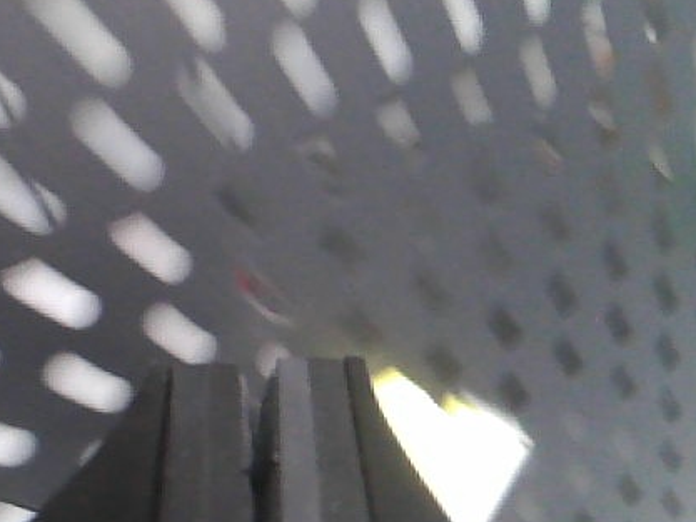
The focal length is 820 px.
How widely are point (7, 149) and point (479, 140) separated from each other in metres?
0.09

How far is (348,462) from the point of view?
0.09 meters

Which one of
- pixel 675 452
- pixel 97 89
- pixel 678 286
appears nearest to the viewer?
pixel 97 89

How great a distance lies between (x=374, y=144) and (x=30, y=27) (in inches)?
2.40

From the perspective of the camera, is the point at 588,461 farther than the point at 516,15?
Yes

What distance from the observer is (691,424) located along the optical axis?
0.23m

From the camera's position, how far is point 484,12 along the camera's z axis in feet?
0.49

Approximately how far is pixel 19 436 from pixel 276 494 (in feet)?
0.21

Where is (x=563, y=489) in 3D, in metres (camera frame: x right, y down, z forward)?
(0.049, 0.053, 0.203)

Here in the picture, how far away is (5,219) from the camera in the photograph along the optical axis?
0.395ft

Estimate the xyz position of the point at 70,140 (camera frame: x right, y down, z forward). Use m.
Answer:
(-0.042, -0.018, 0.121)

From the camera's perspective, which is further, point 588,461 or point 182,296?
point 588,461

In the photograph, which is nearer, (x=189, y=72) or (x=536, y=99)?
(x=189, y=72)

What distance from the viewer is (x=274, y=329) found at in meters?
0.15

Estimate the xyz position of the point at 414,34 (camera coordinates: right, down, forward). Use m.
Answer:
(0.012, -0.039, 0.143)

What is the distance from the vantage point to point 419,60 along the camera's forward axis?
14.5cm

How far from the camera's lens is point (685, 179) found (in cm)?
19.3

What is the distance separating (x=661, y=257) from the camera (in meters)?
0.20

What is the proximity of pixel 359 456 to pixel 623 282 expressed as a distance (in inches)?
4.57

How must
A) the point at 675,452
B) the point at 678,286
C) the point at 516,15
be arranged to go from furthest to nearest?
1. the point at 675,452
2. the point at 678,286
3. the point at 516,15

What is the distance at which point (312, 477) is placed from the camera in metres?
0.09

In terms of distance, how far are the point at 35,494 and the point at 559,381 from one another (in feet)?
0.37

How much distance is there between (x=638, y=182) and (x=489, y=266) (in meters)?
0.04
